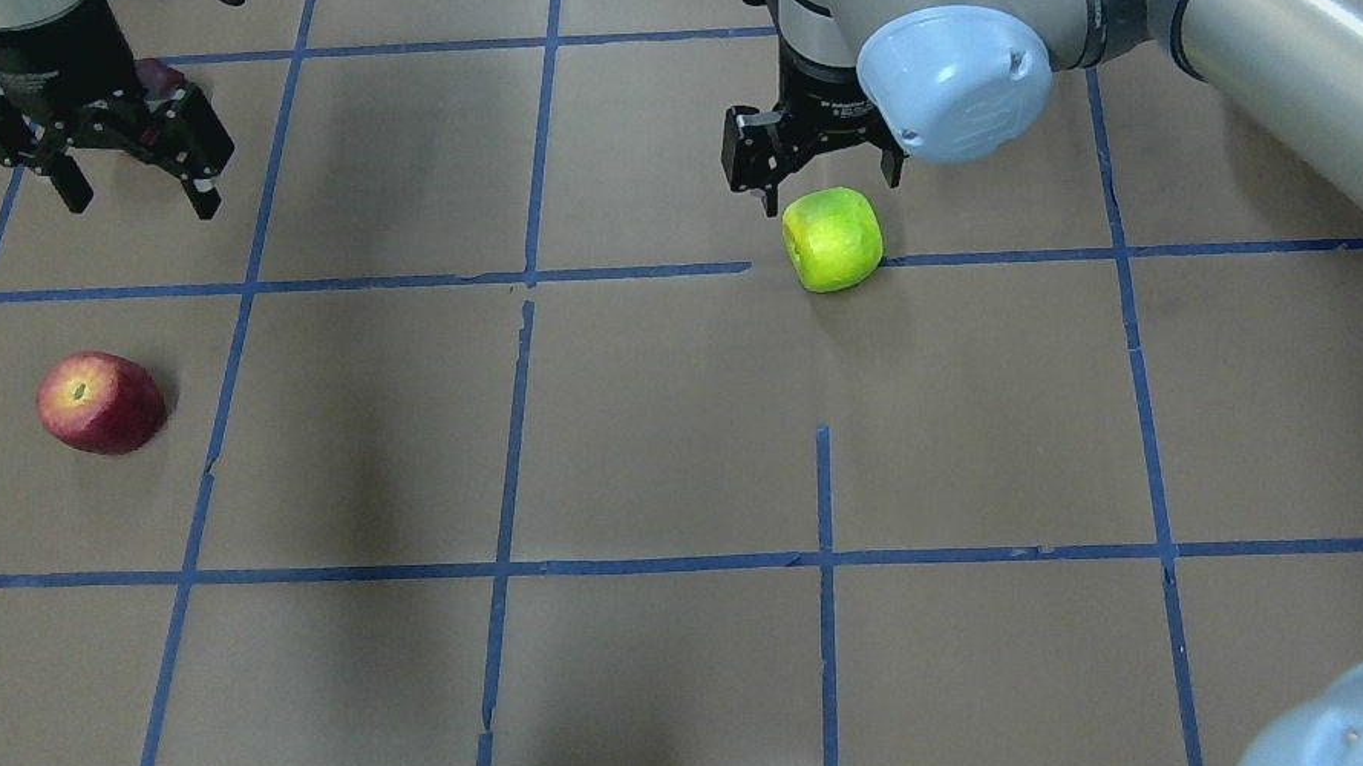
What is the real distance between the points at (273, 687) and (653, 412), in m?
0.33
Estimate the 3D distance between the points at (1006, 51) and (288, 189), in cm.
73.4
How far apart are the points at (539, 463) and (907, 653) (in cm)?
31.1
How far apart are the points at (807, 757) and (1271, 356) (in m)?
0.46
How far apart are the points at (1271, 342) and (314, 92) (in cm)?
85.7
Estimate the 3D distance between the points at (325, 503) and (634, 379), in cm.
25.4
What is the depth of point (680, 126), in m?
0.95
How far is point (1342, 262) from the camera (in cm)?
86.1
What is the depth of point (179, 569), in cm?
80.7
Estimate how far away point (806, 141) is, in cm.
69.3
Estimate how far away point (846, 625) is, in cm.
76.6
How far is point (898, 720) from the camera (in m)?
0.74
